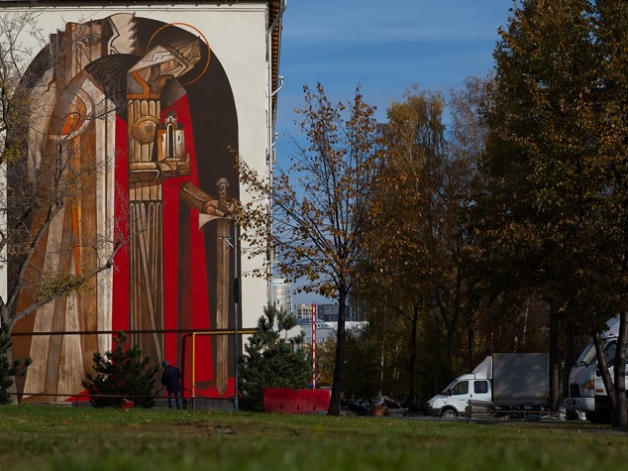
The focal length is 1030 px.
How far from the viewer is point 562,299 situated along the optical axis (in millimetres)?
27289

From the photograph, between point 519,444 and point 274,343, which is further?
point 274,343

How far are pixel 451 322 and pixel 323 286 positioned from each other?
37303mm

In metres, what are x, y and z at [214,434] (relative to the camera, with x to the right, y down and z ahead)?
(-1.42, 2.84, 14.76)

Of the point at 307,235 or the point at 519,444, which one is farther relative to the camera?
the point at 307,235

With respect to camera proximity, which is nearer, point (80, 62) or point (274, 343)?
point (274, 343)

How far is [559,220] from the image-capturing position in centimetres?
2663

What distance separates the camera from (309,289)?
98.5ft

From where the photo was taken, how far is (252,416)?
2383 cm

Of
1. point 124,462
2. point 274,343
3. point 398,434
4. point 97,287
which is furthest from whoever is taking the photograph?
point 97,287

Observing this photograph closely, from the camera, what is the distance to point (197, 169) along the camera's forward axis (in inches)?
1883

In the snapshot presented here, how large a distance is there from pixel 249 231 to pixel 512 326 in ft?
78.8

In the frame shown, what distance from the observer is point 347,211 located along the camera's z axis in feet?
101

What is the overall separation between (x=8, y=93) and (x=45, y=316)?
14.6 metres

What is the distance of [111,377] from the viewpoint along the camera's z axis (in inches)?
1253

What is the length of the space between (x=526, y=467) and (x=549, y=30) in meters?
23.9

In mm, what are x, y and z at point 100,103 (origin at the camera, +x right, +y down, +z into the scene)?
(-9601, -5926, 46496)

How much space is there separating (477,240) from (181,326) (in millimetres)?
18847

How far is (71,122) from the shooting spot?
45.5 meters

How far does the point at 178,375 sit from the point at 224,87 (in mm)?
18322

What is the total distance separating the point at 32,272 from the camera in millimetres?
43618

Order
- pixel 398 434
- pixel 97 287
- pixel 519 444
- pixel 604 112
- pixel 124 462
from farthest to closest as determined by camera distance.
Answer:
1. pixel 97 287
2. pixel 604 112
3. pixel 398 434
4. pixel 519 444
5. pixel 124 462

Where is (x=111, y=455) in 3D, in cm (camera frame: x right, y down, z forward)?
(-151, 164, 773)
